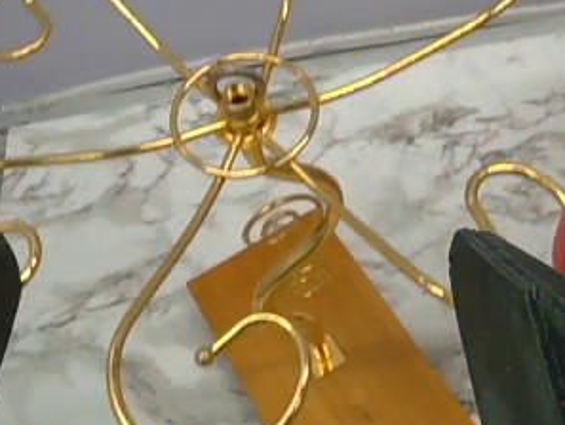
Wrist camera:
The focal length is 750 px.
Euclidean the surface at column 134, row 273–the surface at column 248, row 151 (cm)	35.7
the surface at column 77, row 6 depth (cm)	65.3
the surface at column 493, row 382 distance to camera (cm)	12.7
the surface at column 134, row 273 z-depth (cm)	61.9
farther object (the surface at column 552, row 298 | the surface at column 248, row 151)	surface at column 248, row 151
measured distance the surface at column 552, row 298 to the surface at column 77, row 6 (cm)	62.3
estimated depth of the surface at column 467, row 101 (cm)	65.8
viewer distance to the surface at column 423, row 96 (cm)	66.8
